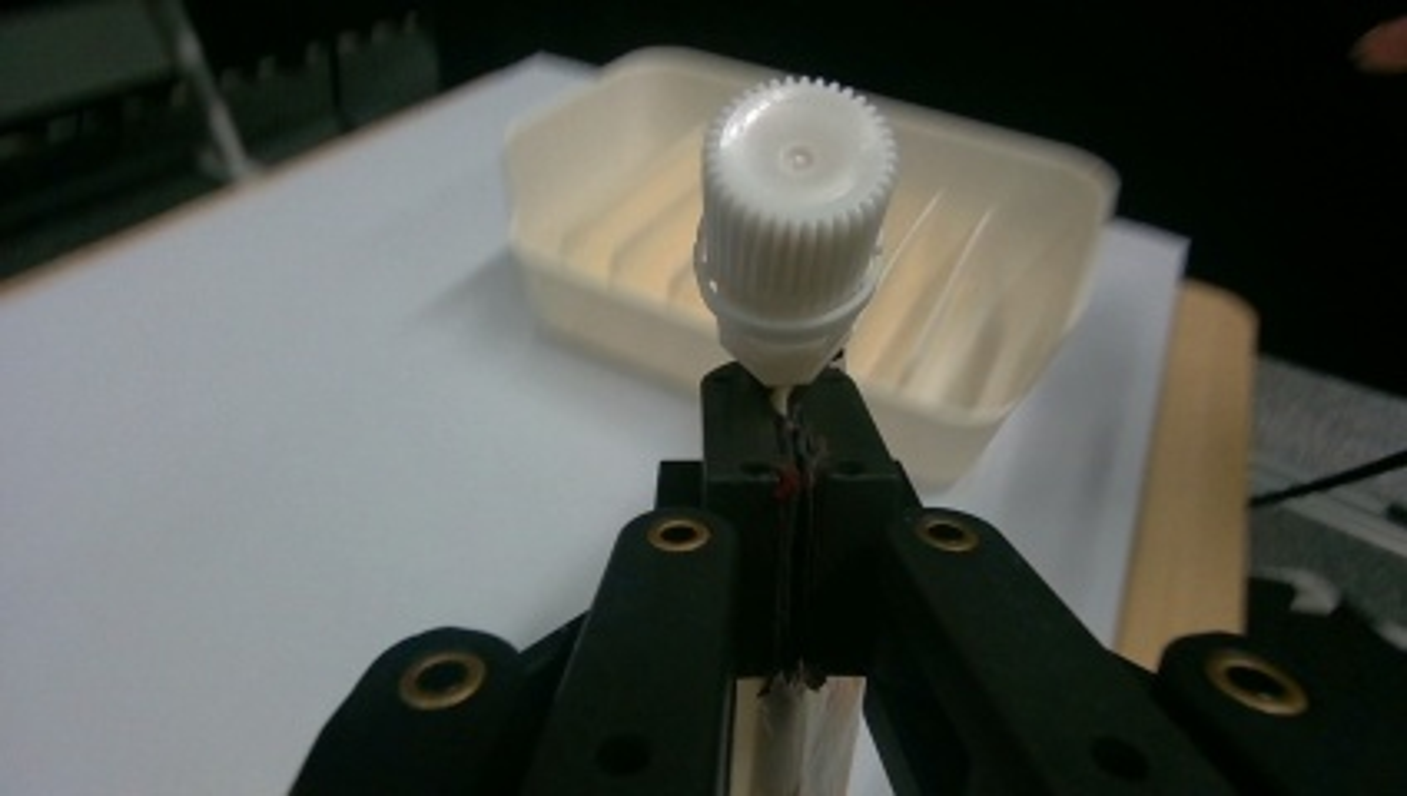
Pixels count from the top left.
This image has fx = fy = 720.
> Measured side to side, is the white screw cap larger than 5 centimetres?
No
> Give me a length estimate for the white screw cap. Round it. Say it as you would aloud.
Four centimetres
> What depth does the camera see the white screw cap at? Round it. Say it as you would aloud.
Eight centimetres
